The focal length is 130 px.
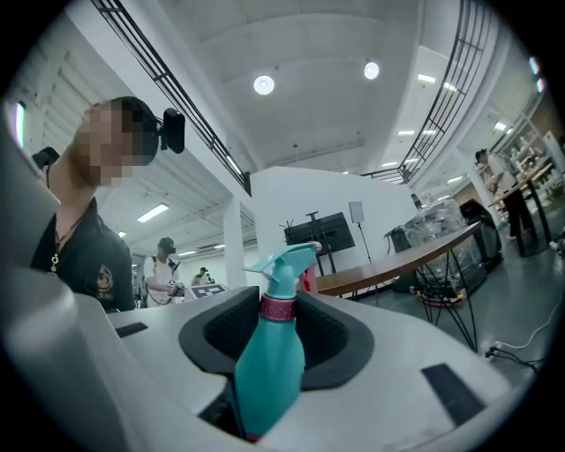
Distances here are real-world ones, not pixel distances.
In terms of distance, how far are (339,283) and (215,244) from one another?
5078 mm

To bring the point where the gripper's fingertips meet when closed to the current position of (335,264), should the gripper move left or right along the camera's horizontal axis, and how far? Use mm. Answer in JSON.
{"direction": "right", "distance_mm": 975}

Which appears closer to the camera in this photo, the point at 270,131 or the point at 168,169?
the point at 168,169

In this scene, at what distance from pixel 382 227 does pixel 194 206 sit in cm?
395.7

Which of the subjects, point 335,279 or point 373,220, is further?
point 373,220

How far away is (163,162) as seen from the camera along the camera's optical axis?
1.623 m

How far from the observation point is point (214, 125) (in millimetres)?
2801

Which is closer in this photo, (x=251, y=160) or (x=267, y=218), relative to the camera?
(x=267, y=218)

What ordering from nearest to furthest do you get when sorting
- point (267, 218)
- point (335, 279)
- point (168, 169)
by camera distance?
point (335, 279) → point (168, 169) → point (267, 218)

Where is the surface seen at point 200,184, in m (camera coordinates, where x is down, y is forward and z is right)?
(-0.733, 2.203, -1.455)

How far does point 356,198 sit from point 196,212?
11.844 ft

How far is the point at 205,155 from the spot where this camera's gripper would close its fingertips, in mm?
2239

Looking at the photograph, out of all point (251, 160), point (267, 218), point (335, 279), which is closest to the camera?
point (335, 279)

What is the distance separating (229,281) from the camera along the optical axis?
194.9 centimetres

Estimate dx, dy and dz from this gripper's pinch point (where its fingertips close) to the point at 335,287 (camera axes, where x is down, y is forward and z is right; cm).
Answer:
(16.0, 29.6, 19.2)

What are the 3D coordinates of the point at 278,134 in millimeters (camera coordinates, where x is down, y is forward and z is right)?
(-2861, 3814, -36)

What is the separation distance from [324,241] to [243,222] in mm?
2303

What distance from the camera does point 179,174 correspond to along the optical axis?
6.249 feet

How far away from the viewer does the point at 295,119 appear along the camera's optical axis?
11.185 feet

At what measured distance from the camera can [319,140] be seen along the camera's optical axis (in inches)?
162.37

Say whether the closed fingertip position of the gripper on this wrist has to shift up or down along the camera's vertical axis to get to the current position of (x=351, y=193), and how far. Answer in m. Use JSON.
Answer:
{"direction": "up", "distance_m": 0.664}

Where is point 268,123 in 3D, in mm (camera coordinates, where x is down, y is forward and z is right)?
(-3009, 3427, -323)

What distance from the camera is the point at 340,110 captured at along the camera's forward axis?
3.134m

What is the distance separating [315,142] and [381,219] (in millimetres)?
3483

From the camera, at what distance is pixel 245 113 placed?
9.982 feet

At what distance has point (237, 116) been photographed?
3.064 m

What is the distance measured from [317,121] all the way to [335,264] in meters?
4.130
